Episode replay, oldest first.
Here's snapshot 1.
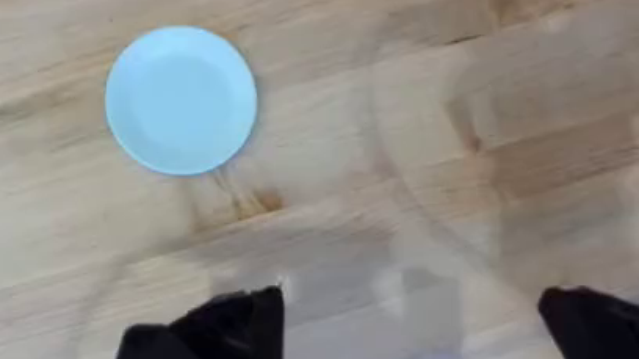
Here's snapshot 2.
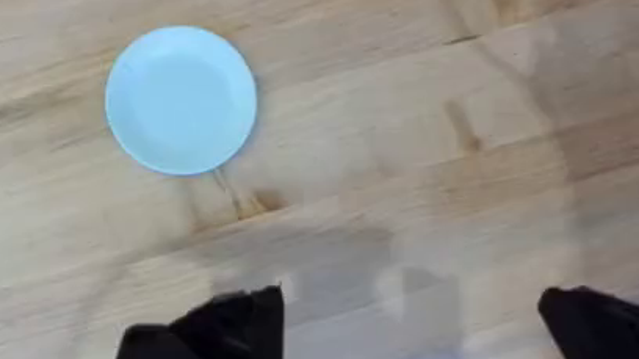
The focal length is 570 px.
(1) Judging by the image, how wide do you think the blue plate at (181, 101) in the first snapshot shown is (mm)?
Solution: From the image, the width of the blue plate at (181, 101) in the first snapshot shown is estimated at 116 millimetres.
